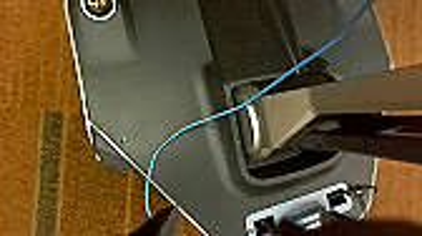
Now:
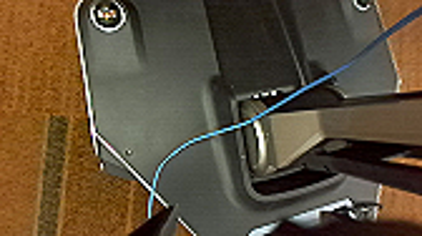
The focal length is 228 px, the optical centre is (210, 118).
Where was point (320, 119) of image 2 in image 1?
[311, 96]
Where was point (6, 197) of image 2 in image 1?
[3, 192]
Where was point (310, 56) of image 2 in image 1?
[302, 42]
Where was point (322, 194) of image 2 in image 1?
[315, 179]
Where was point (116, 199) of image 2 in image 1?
[114, 192]
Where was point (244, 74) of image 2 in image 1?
[238, 61]
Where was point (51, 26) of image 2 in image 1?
[43, 21]
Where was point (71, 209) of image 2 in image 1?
[69, 204]
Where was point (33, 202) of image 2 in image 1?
[31, 197]
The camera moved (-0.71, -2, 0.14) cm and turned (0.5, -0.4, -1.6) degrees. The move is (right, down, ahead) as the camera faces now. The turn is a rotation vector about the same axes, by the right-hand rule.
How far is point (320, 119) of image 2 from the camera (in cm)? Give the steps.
In image 1: (311, 96)
Lens distortion: small
Without the rotation = (311, 96) rotated by (-0.5, 0.4, 1.6) degrees = (313, 101)
Disparity in y = 101 - 119 = -18 px
Pixels from centre = 101 - 118 = -17 px
Depth = (focal length · move down - pixels from centre · move ahead) / disparity = (228 · (-2) - (-17) · 0.14) / (-18) = (-456 - (-2.38)) / (-18) = -453.62 / (-18) = 25.2 cm
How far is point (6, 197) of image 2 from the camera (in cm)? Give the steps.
In image 1: (3, 192)
Lens distortion: small
Without the rotation = (3, 192) rotated by (-0.5, 0.4, 1.6) degrees = (3, 188)
Disparity in y = 188 - 197 = -9 px, too small to triangulate
Depth ≈ 59.2 cm
